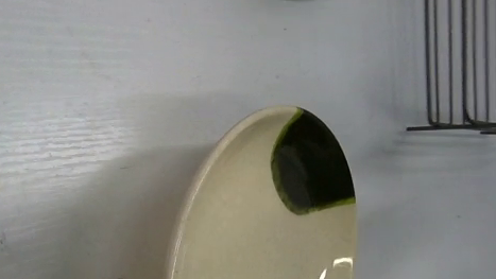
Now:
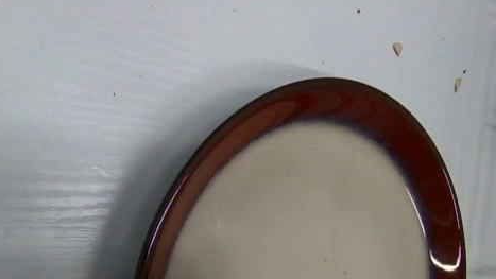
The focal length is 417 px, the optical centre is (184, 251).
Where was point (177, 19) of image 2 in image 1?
out of view
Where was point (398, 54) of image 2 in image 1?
out of view
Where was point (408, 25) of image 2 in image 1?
out of view
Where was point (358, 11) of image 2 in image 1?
out of view
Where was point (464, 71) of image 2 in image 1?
out of view
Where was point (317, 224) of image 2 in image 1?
out of view
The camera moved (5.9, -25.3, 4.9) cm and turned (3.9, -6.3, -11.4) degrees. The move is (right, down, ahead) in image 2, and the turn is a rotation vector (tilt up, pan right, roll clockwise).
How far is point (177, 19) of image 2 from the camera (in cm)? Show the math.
Match in image 1: out of view, so can't triangulate
Depth by eye ≈ 14.9 cm
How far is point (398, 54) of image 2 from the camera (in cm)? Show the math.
Match in image 1: out of view, so can't triangulate
Depth by eye ≈ 21.5 cm
